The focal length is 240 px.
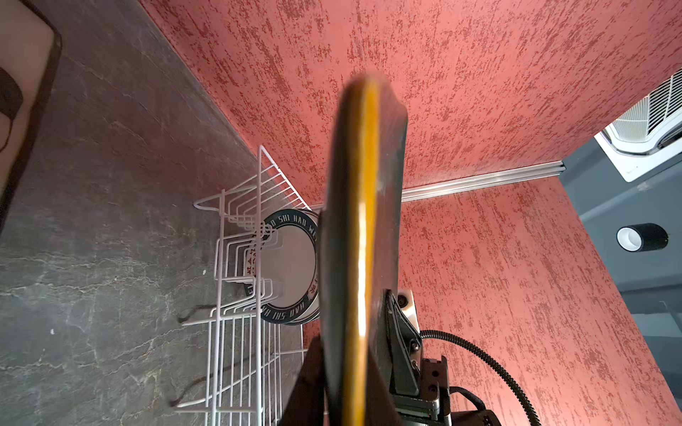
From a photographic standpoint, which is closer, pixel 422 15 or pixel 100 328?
pixel 100 328

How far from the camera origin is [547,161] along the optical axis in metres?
0.800

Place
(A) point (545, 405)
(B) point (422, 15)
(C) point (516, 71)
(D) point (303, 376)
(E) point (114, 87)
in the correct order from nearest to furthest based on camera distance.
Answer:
(D) point (303, 376) → (E) point (114, 87) → (B) point (422, 15) → (C) point (516, 71) → (A) point (545, 405)

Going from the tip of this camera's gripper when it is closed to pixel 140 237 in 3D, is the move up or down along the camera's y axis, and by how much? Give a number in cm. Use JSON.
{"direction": "up", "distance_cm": 2.5}

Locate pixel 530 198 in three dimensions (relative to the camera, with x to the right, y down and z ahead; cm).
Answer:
(66.4, -4.2, 82.6)

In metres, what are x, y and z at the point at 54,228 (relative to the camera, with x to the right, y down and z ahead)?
(-0.222, 0.012, 0.187)

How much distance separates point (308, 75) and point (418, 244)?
61.5 centimetres

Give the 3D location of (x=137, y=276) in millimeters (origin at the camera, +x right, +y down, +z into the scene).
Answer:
(-208, 62, 248)

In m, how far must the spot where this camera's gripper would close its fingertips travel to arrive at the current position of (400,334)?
0.156

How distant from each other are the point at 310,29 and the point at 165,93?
22.5cm

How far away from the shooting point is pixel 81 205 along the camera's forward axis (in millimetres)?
207

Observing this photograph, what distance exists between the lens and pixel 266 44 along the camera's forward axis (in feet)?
1.249

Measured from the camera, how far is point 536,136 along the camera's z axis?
26.25 inches

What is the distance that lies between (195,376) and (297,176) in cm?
52.1

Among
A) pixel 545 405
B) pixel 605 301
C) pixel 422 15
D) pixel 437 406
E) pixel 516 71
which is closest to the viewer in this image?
pixel 437 406

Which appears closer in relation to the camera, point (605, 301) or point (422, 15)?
point (422, 15)

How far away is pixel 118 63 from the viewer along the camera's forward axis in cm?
26.1

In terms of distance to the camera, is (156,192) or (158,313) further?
(156,192)

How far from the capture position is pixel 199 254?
0.341 metres

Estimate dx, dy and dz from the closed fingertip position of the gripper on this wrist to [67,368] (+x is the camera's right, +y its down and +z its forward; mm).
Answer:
(-206, 61, 88)

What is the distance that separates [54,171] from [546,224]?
1.090m

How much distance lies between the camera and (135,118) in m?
0.271

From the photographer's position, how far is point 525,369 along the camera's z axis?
2.165 feet

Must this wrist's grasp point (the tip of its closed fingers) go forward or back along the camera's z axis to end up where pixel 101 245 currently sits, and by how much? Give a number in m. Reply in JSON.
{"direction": "forward", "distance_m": 0.124}

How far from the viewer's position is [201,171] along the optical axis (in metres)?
0.371

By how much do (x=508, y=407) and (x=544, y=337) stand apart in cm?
20.4

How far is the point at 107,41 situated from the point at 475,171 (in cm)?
91.0
